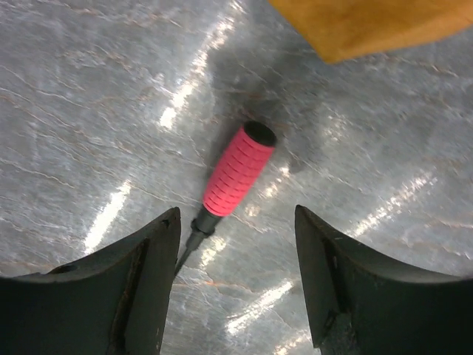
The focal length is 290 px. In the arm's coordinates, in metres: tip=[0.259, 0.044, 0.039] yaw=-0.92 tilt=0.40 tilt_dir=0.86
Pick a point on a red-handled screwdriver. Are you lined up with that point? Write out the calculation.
Red-handled screwdriver: pixel (239, 168)
Where the gripper would land: (239, 203)
Error right in the image: about 0.000 m
Error up in the image: about 0.024 m
Image right, in the arm's axes = (cos(yaw), sin(yaw)) = (cos(-0.92), sin(-0.92)) = (0.606, -0.796)
Image up, in the arm's axes = (-sin(yaw), cos(yaw)) = (0.796, 0.606)
Move = error right * image right + error up * image up = 0.000 * (0.606, -0.796) + 0.024 * (0.796, 0.606) = (0.019, 0.015) m
Goal = tip + move = (0.259, 0.044) + (0.019, 0.015) = (0.278, 0.059) m
Length of the move = sqrt(0.019^2 + 0.015^2) = 0.024 m
Lined up (within 0.02 m)? 0.024 >= 0.02, so no
